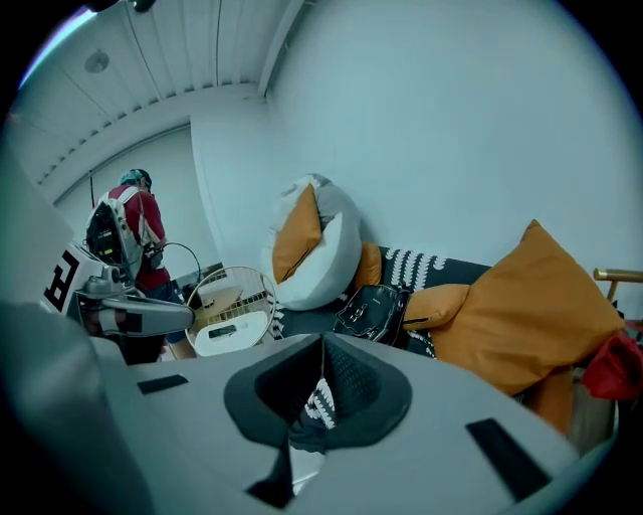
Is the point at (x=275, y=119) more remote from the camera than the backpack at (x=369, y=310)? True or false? true
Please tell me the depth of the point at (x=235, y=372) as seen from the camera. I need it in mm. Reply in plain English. About 50 mm.
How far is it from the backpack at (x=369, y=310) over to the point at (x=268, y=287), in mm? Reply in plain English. It's about 729 mm.
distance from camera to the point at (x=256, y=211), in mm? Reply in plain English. Depth: 1700 mm.
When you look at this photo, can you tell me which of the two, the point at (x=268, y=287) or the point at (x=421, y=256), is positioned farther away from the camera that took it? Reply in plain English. The point at (x=268, y=287) lies farther out.
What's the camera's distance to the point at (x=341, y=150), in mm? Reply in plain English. 869 mm, roughly.
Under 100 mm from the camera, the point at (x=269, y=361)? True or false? true
